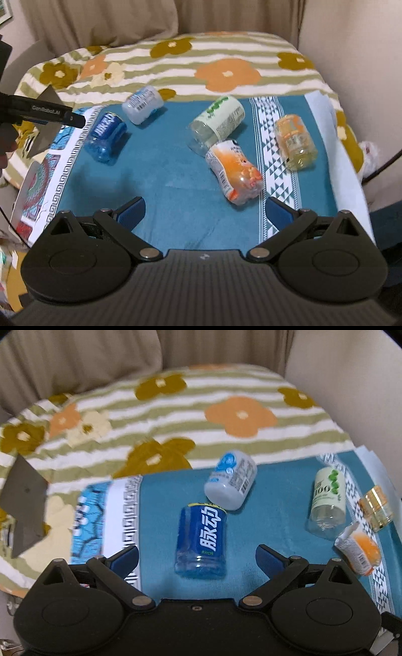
What's the depth of the yellow cup seen at column 295, row 142 in this frame?
0.267 m.
What's the depth of the spot at pixel column 228, row 14 in this frame?
1.078 m.
What's the depth of the teal cloth seen at column 163, row 175 in this frame?
0.319 m.
